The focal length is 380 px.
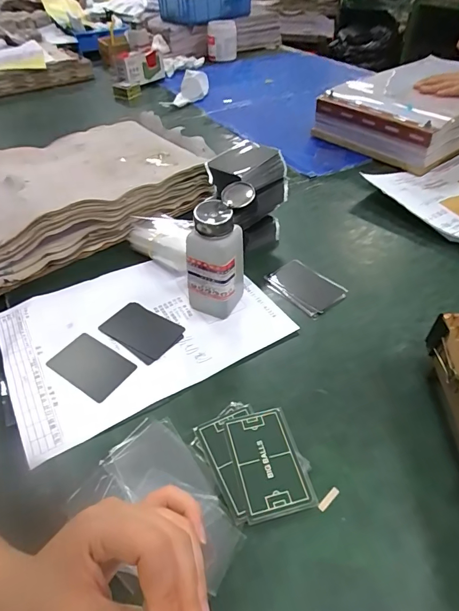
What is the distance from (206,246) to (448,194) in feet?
1.628

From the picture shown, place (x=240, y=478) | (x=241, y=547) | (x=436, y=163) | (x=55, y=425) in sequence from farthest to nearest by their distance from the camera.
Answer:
(x=436, y=163) > (x=55, y=425) > (x=240, y=478) > (x=241, y=547)

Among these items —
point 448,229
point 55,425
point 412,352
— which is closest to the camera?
point 55,425

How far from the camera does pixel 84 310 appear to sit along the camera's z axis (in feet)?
1.501

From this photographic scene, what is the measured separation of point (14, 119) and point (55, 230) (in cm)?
75.5

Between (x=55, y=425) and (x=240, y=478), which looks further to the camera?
(x=55, y=425)

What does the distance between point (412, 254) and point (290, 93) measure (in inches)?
30.60

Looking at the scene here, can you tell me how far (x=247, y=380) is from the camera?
1.265ft

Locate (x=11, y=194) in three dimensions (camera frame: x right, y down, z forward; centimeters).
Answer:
(-29.0, -14.8, 50.2)

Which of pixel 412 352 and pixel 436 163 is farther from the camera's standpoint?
pixel 436 163

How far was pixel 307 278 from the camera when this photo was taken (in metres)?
0.491

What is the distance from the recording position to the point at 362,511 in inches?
11.81

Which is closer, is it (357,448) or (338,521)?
(338,521)

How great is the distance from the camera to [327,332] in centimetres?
43.2

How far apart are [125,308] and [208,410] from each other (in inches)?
6.96

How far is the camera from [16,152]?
61.8 cm

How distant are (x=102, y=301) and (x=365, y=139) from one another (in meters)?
0.598

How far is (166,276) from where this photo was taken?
50.2 centimetres

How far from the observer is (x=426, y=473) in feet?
1.052

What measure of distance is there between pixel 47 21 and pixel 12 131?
78.2 cm

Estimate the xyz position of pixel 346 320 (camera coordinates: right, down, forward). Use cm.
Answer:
(13.8, 1.7, 44.5)

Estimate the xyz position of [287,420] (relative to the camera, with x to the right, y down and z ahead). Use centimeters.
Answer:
(5.5, 10.9, 35.5)

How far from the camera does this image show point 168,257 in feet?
1.618
